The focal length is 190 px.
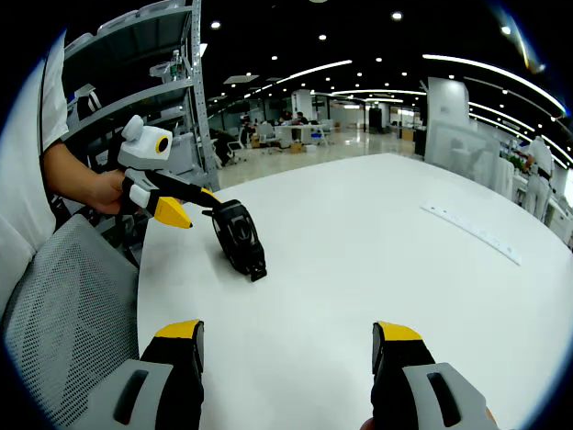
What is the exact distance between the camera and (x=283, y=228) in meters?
0.349

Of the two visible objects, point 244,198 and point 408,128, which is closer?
point 244,198

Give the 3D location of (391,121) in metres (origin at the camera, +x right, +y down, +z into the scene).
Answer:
(3.216, -2.939, 4.890)

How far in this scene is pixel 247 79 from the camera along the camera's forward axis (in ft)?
14.861

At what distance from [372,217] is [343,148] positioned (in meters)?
4.371

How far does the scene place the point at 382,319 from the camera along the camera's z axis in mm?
169

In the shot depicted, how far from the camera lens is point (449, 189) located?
459mm

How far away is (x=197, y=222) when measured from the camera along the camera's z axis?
0.406 m

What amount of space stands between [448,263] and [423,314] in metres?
0.118

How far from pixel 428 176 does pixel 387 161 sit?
0.219 meters

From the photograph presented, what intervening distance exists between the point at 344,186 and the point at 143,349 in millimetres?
539

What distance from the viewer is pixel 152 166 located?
23.1 centimetres

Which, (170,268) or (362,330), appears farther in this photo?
(170,268)

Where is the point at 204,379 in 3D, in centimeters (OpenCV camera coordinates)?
(-8.0, 15.4, 12.3)

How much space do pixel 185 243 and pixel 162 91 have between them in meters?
0.824

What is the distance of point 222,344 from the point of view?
6.35 inches

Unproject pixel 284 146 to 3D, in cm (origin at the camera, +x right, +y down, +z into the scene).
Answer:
(-6.0, -171.8, 467.5)

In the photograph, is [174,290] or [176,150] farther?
[176,150]

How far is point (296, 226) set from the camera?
0.349 m

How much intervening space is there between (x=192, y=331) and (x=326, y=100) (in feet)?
21.199

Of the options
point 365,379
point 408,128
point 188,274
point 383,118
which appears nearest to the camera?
point 365,379

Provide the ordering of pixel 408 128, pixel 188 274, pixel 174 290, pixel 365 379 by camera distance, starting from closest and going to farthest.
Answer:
pixel 365 379, pixel 174 290, pixel 188 274, pixel 408 128

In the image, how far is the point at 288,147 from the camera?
467.0cm
